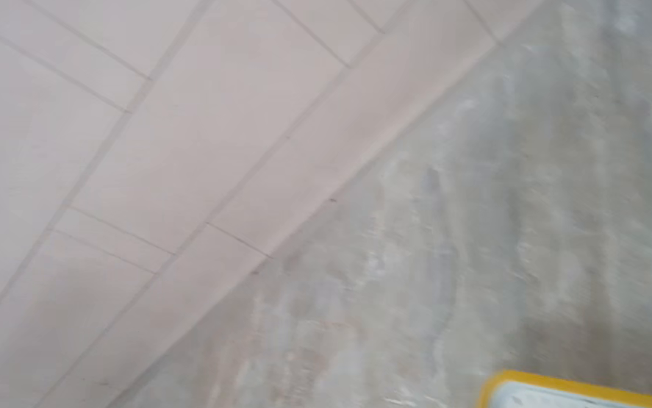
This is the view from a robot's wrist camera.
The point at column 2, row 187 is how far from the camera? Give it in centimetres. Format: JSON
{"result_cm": 43.8}
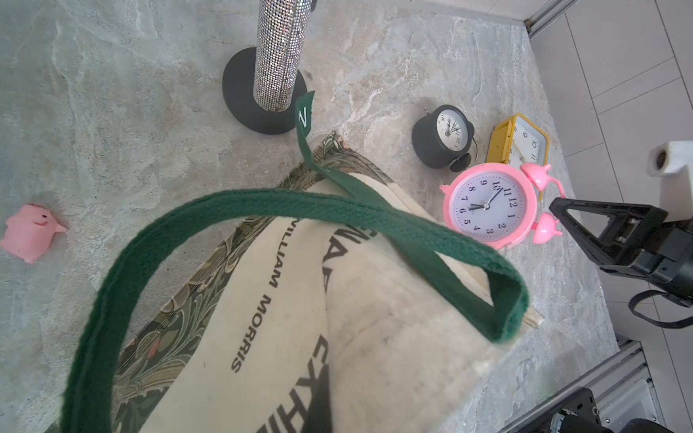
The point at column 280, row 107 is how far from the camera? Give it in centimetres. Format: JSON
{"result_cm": 27.3}
